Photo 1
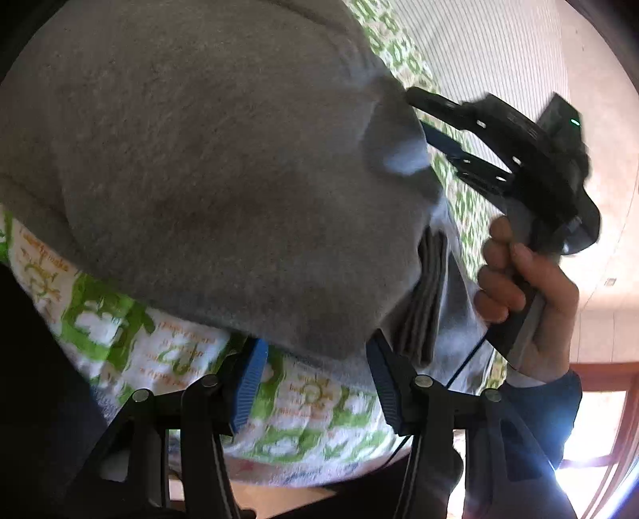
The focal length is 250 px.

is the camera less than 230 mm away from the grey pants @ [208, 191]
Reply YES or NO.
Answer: YES
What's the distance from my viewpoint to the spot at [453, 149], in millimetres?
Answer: About 192 mm.
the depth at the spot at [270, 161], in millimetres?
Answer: Close to 111 mm.
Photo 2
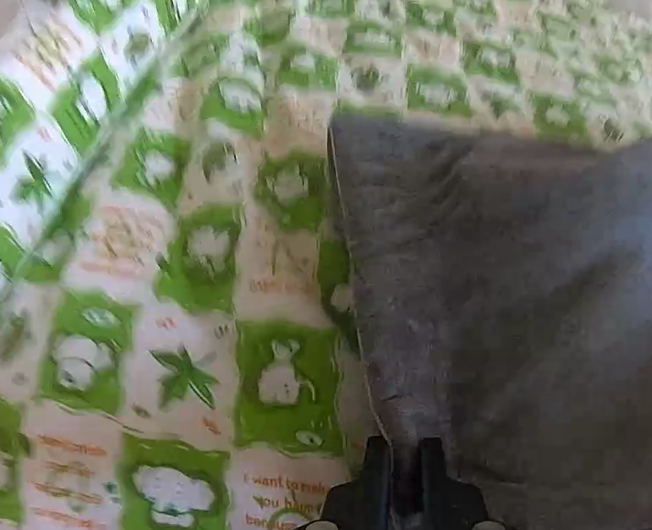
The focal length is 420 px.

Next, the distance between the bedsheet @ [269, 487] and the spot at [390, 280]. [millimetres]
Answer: It comes to 79 mm.
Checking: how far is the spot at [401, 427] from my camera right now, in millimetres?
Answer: The camera is 114 mm from the spot at [401, 427].
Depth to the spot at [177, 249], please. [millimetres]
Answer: About 161 mm from the camera.
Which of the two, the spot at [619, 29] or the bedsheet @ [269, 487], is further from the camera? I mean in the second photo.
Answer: I think the spot at [619, 29].
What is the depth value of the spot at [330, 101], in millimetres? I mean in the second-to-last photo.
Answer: Estimated at 134 mm.
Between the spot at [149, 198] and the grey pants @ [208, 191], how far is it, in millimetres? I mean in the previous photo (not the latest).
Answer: ~26 mm
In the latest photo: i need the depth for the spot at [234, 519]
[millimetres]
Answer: The depth is 112 mm.
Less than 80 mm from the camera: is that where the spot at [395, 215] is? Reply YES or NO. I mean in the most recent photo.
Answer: NO
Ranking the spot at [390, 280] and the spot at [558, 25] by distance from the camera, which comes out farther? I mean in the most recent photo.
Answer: Farther: the spot at [558, 25]
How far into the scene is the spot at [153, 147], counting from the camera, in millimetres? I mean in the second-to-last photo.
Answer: Roughly 77 mm from the viewpoint.
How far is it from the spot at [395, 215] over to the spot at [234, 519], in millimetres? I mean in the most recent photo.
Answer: Approximately 119 mm.
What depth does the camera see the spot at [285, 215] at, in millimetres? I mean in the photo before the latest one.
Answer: It's roughly 114 mm from the lens.
